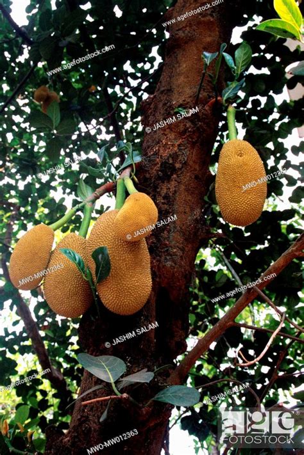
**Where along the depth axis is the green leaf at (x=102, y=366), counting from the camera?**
2.04m from the camera.

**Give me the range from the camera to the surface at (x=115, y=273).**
Maybe 2.28m.

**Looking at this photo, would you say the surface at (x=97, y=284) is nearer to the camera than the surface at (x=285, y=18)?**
no

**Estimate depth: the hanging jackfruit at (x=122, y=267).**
Its depth is about 2.28m.

